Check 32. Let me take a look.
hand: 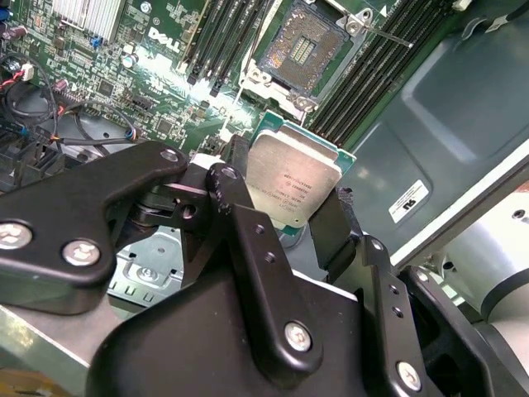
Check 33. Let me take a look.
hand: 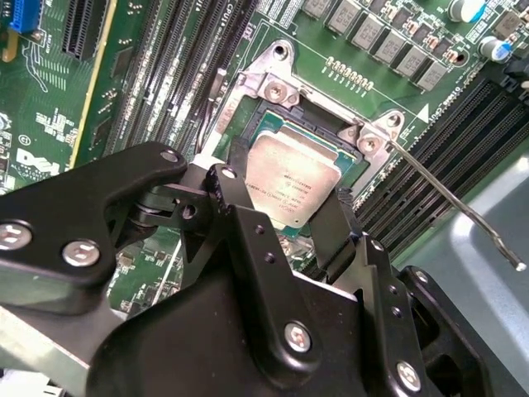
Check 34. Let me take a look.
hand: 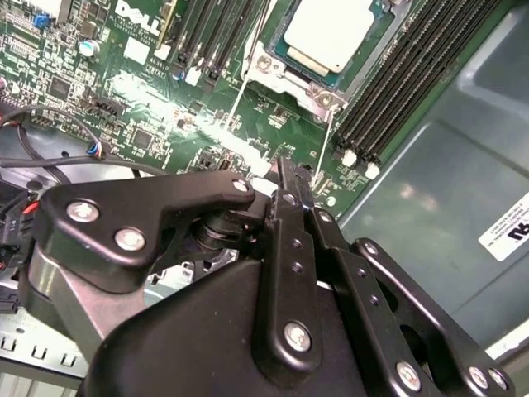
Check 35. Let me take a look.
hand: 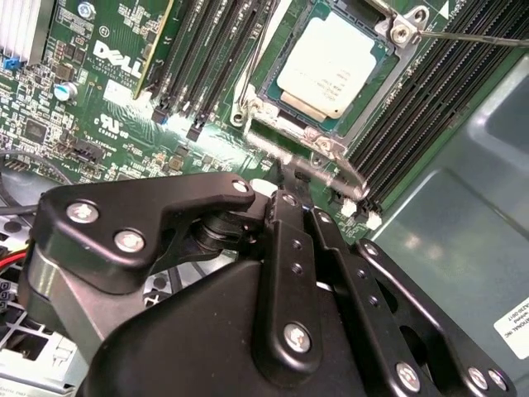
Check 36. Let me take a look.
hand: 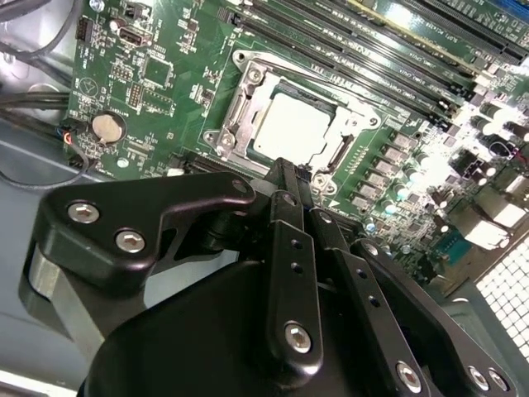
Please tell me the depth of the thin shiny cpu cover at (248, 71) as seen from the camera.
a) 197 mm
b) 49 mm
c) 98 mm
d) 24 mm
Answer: a
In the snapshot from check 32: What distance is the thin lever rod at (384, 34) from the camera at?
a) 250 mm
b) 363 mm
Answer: a
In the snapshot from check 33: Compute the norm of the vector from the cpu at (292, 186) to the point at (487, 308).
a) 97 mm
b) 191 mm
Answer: a
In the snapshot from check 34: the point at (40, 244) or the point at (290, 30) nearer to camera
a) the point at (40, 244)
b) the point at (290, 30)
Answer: a
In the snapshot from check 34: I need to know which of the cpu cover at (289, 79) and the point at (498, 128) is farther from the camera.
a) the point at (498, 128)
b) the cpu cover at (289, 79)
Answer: b
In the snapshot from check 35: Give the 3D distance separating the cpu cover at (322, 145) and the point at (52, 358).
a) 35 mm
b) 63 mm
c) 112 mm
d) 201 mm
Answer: d
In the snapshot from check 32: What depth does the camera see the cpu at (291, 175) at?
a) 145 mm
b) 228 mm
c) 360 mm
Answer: a
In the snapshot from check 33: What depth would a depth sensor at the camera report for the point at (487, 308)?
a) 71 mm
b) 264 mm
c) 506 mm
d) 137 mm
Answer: d
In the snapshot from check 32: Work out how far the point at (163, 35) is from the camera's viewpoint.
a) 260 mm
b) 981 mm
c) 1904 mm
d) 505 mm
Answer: a
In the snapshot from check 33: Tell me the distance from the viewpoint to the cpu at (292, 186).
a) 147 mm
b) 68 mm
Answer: a
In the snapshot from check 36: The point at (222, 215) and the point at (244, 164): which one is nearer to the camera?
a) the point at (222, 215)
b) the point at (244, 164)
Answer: a
